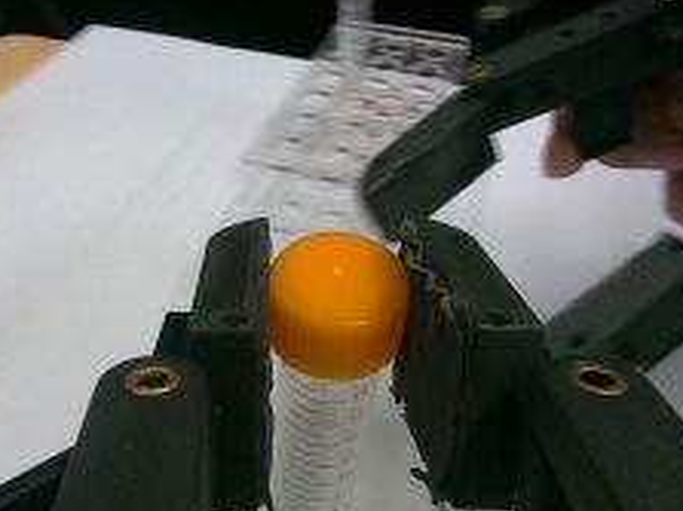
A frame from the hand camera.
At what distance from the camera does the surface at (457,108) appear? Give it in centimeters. 17.8
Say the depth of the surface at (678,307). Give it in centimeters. 13.7
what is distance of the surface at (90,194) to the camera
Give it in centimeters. 38.7
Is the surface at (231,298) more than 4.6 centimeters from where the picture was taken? Yes.
